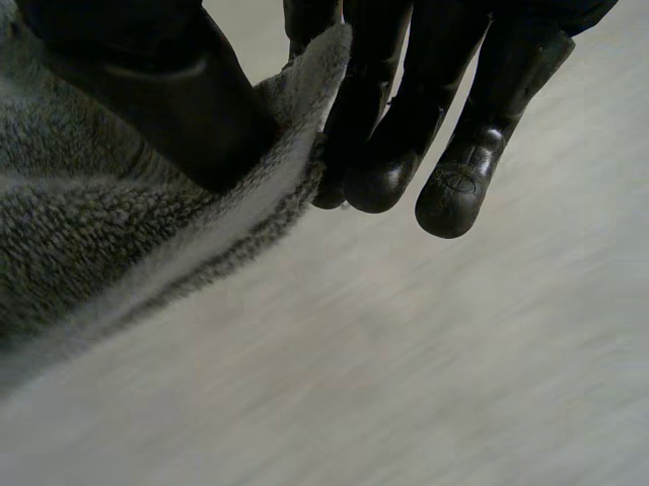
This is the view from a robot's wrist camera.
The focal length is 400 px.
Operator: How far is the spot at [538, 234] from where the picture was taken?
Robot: ~50.6 centimeters.
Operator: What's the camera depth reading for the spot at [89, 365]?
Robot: ~46.8 centimeters.
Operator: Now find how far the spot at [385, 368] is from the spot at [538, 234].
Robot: ~25.8 centimeters.
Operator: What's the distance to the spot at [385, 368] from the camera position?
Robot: ~47.6 centimeters.
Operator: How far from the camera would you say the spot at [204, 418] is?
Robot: ~46.9 centimeters.
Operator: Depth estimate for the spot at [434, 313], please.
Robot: ~48.3 centimeters.
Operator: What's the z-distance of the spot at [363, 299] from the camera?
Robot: ~48.2 centimeters.
